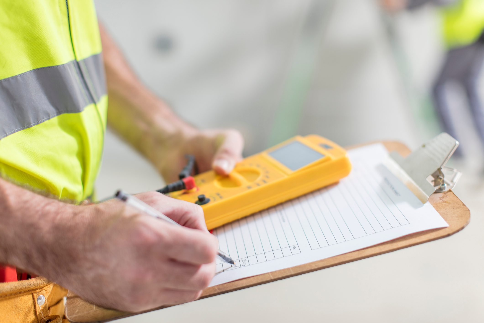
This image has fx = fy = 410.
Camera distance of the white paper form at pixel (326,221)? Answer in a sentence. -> The white paper form at pixel (326,221) sits about 38.8 cm away.
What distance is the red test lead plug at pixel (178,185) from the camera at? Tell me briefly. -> 42.8 cm.
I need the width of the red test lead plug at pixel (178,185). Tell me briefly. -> Somewhere near 1.0 cm.
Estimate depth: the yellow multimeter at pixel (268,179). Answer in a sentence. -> It's about 41.9 cm away.
